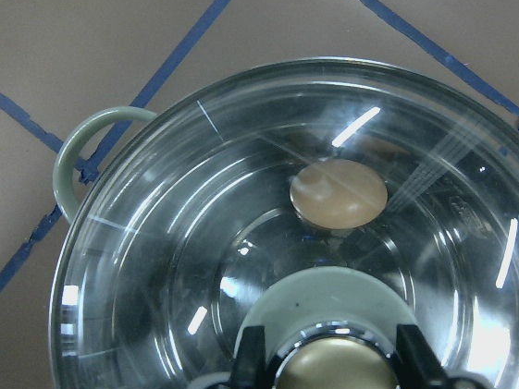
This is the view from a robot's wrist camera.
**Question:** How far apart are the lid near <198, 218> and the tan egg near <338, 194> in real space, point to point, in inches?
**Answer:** 3.3

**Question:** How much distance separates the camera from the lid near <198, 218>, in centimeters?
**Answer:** 25.6

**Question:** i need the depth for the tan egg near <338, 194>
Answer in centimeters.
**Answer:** 26.2

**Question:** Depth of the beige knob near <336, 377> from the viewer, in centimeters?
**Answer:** 13.2

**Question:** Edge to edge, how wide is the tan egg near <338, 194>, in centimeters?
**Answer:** 6.0

